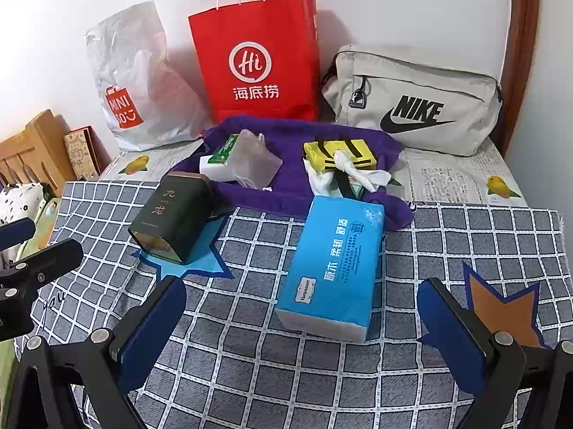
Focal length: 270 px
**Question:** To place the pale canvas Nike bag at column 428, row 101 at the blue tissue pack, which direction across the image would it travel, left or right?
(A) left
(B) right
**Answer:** A

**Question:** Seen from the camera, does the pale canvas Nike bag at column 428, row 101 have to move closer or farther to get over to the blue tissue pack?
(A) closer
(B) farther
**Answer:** A

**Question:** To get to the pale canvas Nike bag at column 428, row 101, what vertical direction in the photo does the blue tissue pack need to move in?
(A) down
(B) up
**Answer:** B

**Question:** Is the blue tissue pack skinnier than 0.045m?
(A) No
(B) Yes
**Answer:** A

